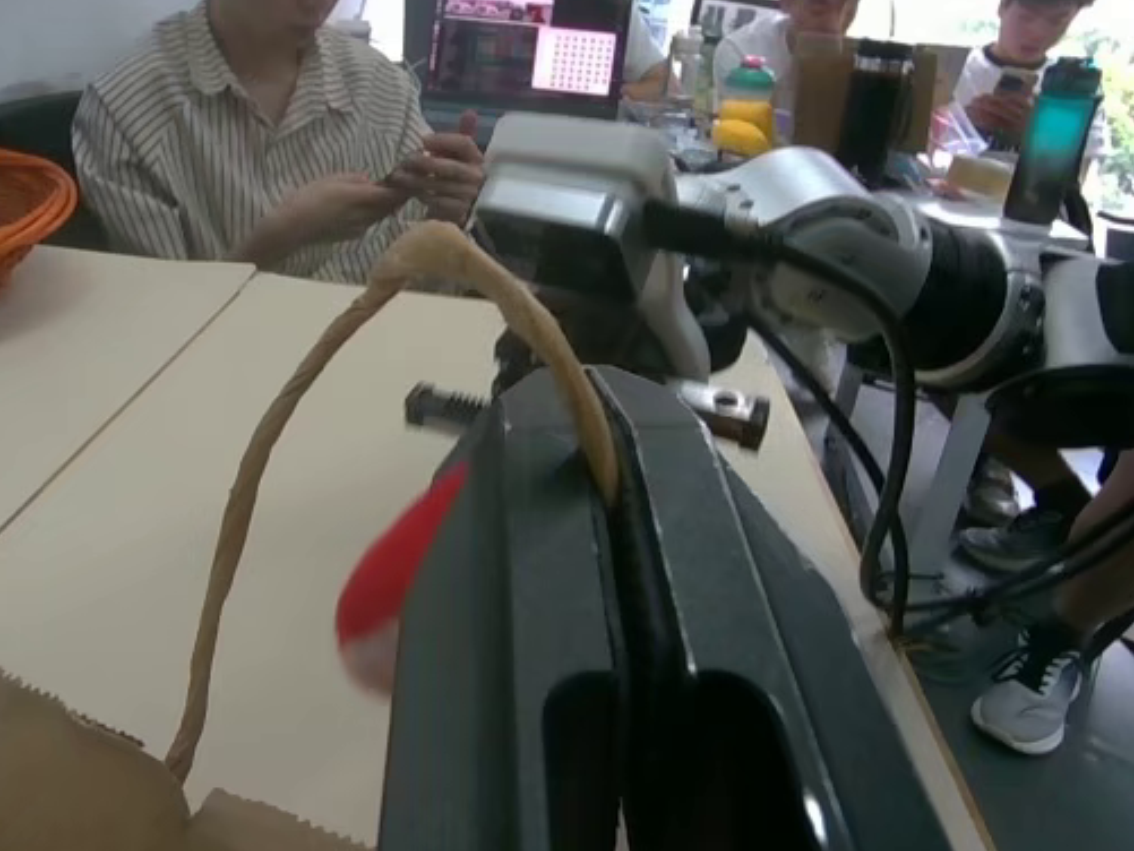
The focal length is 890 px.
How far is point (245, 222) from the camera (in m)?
0.968
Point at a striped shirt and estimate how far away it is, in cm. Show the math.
Pixel: (184, 161)
Endpoints: (87, 201), (367, 46)
Apparent size = √((367 - 87)² + (201 - 46)²) = 320 px
Real size ≈ 35.8 cm
Depth = focal length × real size / apparent size = 890 × 35.8 / 320 = 99.6 cm
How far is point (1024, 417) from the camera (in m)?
0.357
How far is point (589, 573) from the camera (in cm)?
6.2
